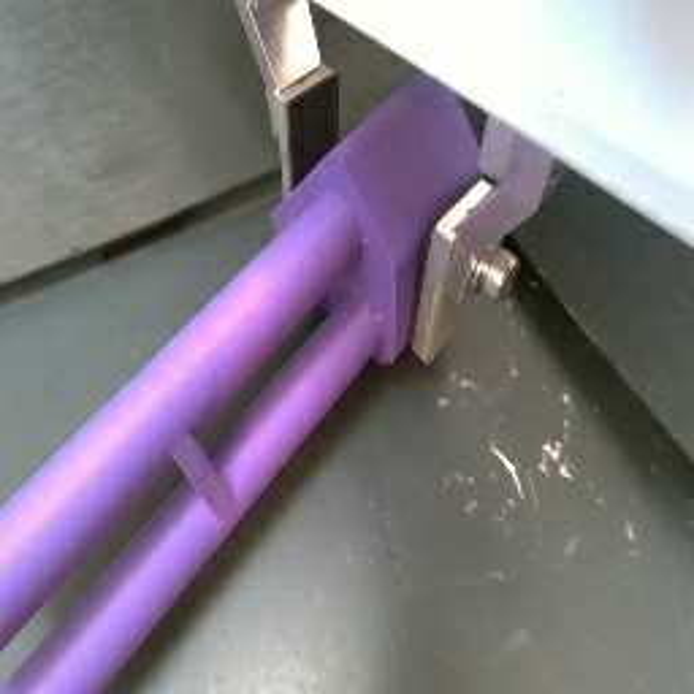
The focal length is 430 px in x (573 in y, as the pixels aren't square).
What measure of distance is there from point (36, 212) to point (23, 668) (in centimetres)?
13.1

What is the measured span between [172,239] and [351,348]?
0.335 ft

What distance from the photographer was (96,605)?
0.104 metres

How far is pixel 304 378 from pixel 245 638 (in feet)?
0.184

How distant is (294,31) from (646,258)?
0.407ft

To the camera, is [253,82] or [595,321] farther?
[253,82]

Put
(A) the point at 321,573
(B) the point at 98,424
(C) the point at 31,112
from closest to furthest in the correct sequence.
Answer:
(B) the point at 98,424 → (A) the point at 321,573 → (C) the point at 31,112

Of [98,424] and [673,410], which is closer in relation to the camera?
[98,424]

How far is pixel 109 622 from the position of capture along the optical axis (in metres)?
0.103

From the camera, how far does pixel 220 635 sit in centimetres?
11.4

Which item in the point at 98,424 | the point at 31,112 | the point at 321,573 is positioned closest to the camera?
the point at 98,424

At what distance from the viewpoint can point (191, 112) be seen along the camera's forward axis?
179 mm

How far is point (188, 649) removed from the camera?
11.3 cm

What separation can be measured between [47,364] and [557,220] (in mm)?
193

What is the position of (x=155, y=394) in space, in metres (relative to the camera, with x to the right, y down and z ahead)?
(-0.043, 0.008, 0.098)

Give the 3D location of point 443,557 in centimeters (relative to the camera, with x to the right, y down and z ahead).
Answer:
(3.0, 4.4, 12.0)

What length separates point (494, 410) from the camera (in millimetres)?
140

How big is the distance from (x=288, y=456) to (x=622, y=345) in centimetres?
10.7

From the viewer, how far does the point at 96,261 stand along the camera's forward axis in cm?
18.2

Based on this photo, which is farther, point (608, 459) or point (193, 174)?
point (193, 174)

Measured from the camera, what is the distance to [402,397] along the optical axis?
14.5 cm

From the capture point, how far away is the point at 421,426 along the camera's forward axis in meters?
0.139

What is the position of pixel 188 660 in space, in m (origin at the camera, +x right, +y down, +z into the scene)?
(-0.040, 0.062, 0.112)
